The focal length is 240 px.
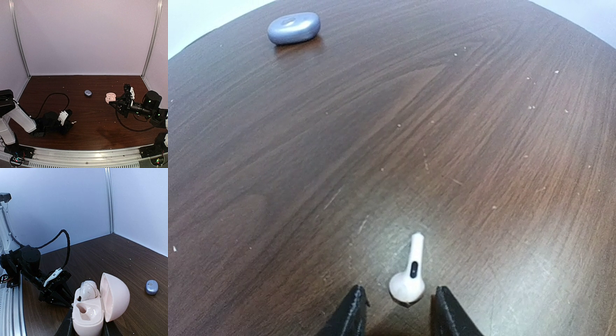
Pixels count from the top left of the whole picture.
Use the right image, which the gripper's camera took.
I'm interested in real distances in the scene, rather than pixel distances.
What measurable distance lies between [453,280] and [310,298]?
0.068 metres

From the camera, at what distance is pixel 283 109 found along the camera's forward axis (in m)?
0.160

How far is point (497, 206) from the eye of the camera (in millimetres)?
122

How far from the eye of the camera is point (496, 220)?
11.7 centimetres

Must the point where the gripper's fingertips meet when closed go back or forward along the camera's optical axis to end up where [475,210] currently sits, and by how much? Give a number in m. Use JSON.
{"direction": "forward", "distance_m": 0.028}

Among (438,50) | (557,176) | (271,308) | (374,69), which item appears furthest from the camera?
(438,50)

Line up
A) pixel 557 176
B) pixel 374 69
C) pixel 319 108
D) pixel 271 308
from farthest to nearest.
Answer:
pixel 374 69 → pixel 319 108 → pixel 557 176 → pixel 271 308

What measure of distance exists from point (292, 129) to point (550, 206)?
0.175m

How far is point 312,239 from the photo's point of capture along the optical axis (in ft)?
0.360

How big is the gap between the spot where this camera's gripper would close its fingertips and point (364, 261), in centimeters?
2.5

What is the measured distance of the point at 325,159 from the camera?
0.136 meters

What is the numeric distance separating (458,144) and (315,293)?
11.7 centimetres

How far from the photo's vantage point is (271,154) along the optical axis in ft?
0.452

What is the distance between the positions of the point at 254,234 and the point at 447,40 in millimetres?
250

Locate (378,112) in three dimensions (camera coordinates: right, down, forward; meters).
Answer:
(-0.013, -0.043, 0.158)

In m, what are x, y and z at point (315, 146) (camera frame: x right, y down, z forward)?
(-0.052, -0.018, 0.141)

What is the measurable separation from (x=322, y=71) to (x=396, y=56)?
0.070 meters

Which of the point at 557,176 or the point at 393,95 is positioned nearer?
the point at 557,176

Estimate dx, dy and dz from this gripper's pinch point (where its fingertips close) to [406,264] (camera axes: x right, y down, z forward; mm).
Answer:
(3, -11, 12)

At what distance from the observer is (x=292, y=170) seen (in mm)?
131

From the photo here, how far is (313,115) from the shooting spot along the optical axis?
15.7 cm

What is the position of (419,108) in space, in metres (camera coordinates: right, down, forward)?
(0.015, -0.046, 0.161)

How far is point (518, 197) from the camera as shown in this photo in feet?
0.410

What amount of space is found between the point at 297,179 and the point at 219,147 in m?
0.079

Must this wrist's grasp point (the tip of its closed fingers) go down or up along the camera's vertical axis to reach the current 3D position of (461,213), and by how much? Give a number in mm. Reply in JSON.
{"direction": "up", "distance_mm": 33}

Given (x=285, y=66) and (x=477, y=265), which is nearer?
(x=477, y=265)

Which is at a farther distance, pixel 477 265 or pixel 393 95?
pixel 393 95
